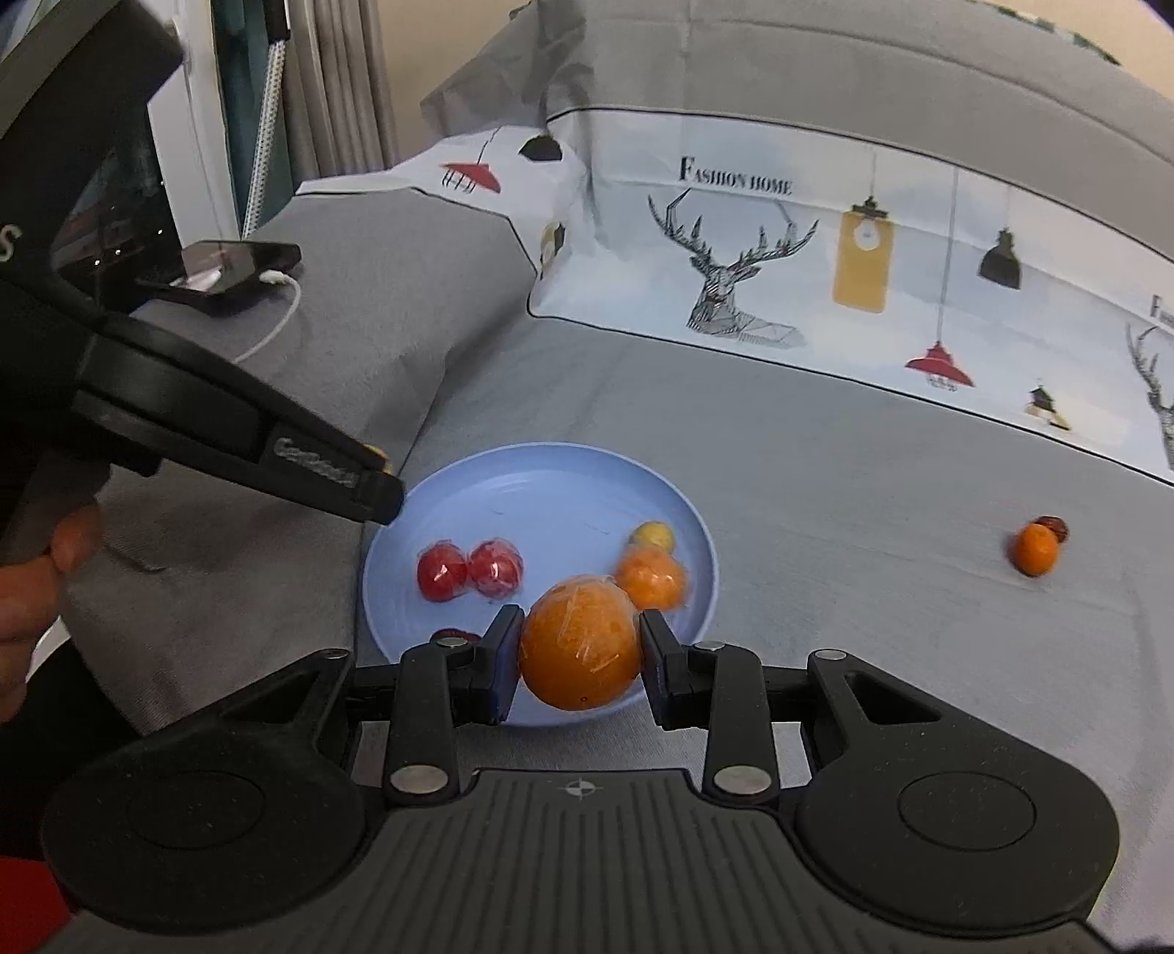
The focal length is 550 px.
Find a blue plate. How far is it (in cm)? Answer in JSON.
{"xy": [569, 505], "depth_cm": 35.8}
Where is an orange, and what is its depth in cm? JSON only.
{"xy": [580, 641], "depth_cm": 12.1}
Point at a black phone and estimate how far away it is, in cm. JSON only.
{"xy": [213, 276], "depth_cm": 28.8}
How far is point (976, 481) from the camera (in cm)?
37.0
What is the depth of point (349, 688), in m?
0.083
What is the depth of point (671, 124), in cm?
51.7
